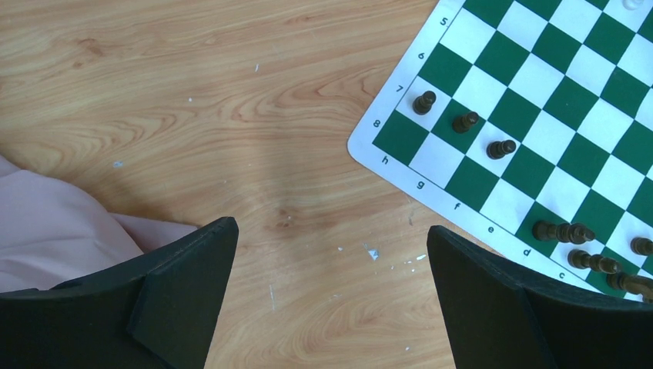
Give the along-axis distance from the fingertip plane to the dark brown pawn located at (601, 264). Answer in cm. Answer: 4.2cm
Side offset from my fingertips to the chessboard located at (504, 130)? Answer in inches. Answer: right: 6.0in
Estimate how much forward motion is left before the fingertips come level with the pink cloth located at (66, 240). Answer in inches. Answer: 0.8in
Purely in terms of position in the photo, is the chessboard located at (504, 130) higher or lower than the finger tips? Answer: higher
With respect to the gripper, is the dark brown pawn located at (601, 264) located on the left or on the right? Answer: right
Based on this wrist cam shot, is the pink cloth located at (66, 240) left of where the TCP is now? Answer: yep
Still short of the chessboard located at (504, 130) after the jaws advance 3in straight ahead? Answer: yep
